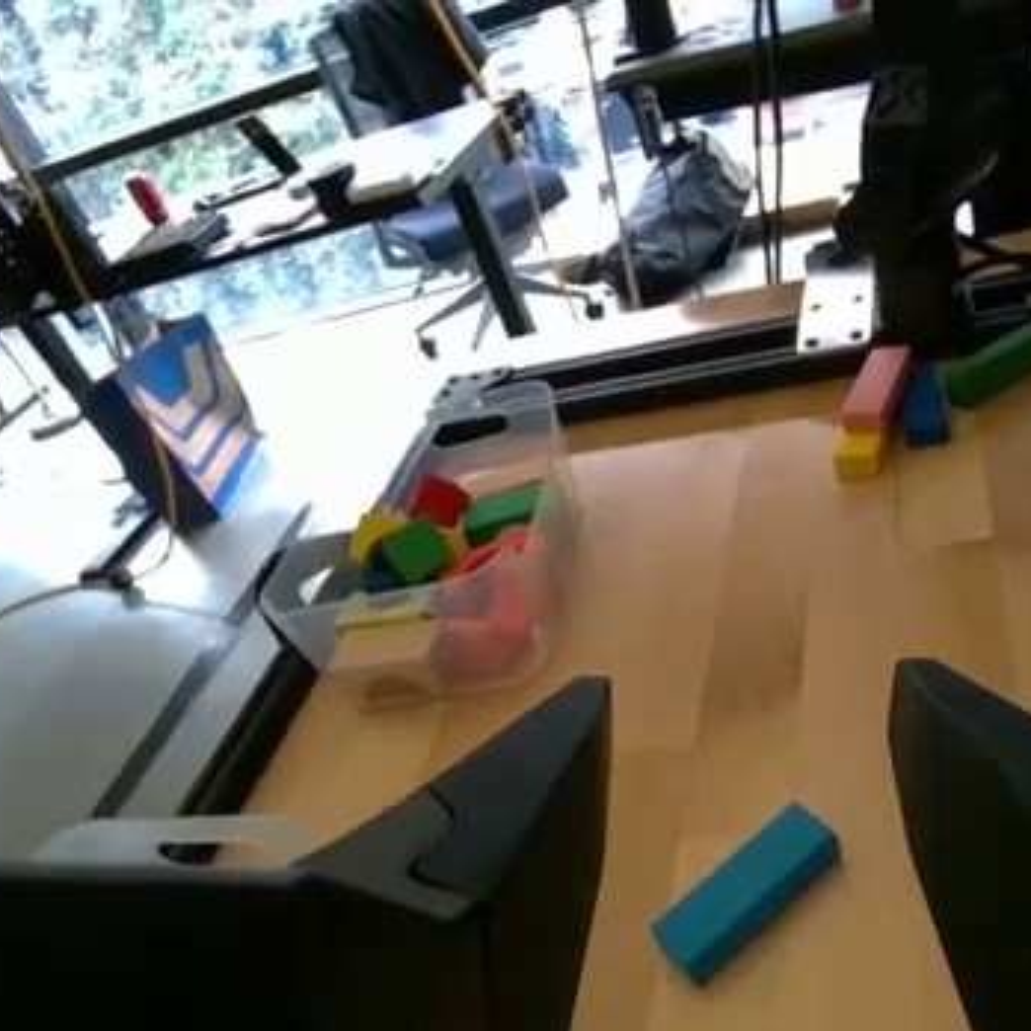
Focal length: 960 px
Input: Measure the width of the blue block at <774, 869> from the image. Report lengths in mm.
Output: Around 25 mm across.
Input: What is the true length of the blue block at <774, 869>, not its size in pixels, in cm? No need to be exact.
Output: Estimated 8 cm.
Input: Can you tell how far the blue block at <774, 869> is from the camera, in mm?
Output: Estimated at 358 mm.
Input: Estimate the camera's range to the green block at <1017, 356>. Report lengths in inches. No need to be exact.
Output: The depth is 23 in.
